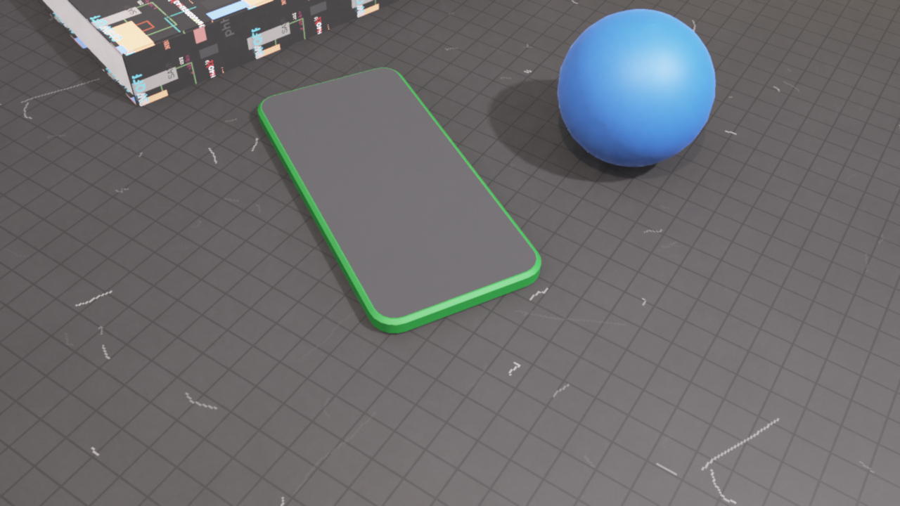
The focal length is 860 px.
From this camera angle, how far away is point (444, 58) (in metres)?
0.442

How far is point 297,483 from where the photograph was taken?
27.8cm

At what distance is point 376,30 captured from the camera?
1.501 feet

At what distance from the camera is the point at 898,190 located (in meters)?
0.384

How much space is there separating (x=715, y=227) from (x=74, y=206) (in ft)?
0.886

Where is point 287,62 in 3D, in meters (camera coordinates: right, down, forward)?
(-0.082, -0.097, 0.435)

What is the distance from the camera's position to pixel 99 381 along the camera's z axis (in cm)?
30.2

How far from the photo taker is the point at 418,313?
1.042 ft

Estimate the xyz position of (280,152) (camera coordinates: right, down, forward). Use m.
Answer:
(-0.074, -0.044, 0.378)

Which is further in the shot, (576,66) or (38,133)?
(38,133)

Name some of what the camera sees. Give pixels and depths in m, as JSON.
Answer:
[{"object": "phone", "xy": [396, 199], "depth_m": 0.358}]

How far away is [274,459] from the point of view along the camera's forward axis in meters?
0.284

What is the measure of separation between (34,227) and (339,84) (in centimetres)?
14.8

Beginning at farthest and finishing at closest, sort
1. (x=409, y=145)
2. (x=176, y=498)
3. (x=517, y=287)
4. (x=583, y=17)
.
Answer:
(x=583, y=17) > (x=409, y=145) > (x=517, y=287) > (x=176, y=498)

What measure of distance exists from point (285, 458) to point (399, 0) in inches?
11.26

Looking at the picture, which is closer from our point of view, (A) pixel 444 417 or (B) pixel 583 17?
(A) pixel 444 417

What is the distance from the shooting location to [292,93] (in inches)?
15.92

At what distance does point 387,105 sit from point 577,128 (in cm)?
9.2
